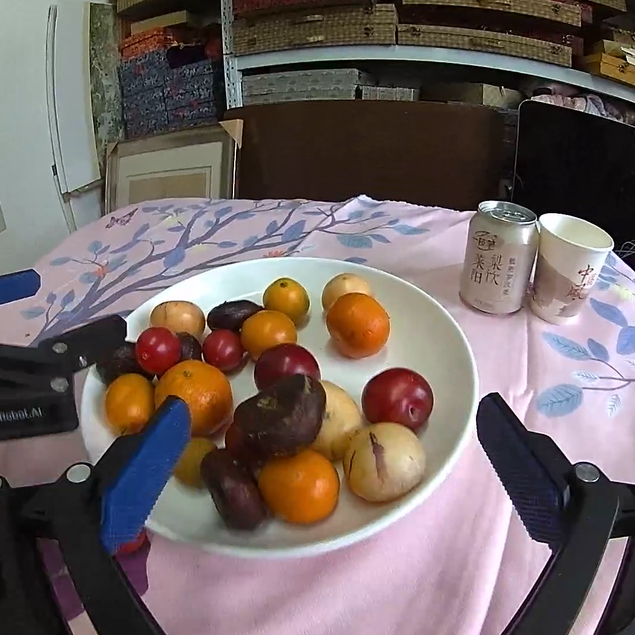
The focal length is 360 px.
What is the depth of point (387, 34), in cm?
83.4
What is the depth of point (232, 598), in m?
0.120
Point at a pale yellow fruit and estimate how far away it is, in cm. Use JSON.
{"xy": [344, 416], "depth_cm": 17.5}
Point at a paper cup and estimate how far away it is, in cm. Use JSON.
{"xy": [573, 245], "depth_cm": 23.5}
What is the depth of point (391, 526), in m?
0.155
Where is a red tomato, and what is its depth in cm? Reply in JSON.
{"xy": [398, 395], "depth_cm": 18.2}
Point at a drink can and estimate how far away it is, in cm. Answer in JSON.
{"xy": [502, 243], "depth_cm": 26.8}
